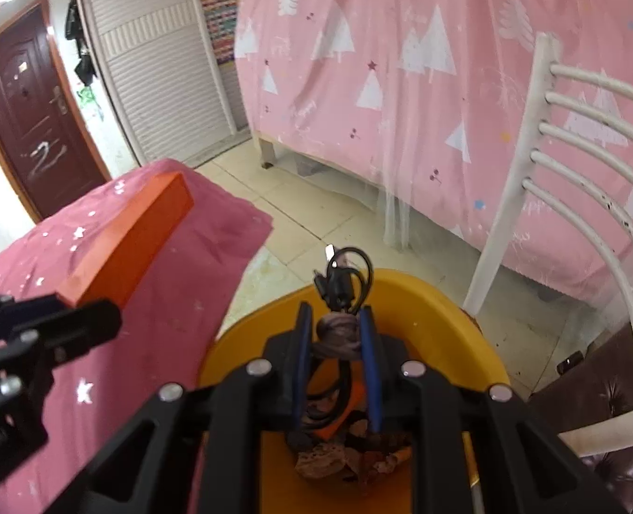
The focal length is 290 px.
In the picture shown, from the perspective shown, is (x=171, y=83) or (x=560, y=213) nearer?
(x=560, y=213)

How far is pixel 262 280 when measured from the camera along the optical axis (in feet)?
3.704

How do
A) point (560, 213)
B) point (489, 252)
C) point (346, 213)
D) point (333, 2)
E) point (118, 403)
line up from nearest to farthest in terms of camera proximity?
point (118, 403), point (560, 213), point (489, 252), point (333, 2), point (346, 213)

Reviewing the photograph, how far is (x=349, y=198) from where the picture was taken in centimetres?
137.1

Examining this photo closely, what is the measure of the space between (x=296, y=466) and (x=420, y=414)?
0.318 m

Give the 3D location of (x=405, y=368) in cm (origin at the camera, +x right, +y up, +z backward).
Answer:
(2.6, -3.3, -7.7)

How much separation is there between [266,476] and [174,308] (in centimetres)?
19.6

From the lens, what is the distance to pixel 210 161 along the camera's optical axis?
6.413ft

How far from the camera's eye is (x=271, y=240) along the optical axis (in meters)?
1.275

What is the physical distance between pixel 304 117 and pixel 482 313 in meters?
1.047

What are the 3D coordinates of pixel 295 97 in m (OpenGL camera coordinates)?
(-0.097, 0.682, -1.106)

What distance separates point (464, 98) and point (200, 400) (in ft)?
2.705

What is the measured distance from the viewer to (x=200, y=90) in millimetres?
1657

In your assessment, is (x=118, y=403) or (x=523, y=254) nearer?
(x=118, y=403)

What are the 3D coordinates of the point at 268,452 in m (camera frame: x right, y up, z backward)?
(-0.058, -0.223, -0.270)

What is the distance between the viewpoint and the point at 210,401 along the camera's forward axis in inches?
2.81

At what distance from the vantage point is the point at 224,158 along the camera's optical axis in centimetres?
194.4

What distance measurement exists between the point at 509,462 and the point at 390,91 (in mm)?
965

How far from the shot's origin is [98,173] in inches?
76.05

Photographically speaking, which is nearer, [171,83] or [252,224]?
[252,224]

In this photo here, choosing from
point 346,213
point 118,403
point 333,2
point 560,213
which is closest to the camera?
point 118,403

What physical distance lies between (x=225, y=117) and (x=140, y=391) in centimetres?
218.4

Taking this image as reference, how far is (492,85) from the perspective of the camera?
54.2 cm
